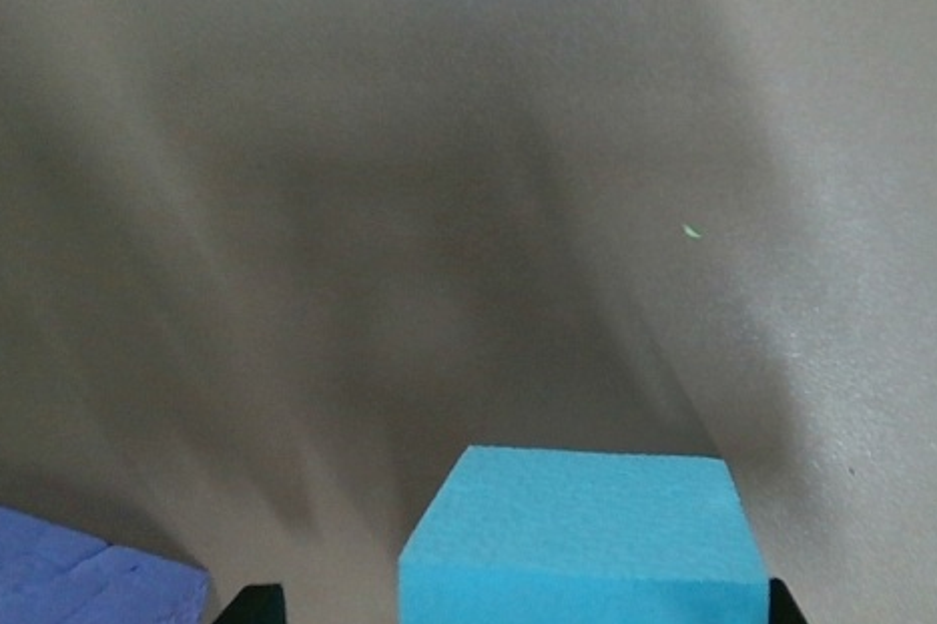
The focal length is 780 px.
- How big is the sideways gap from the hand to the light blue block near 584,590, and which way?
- Right 0.5 inches.
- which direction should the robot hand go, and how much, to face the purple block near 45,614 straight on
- Left 3.9 inches, down 0.2 inches.
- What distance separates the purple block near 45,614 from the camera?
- About 6.3 inches.
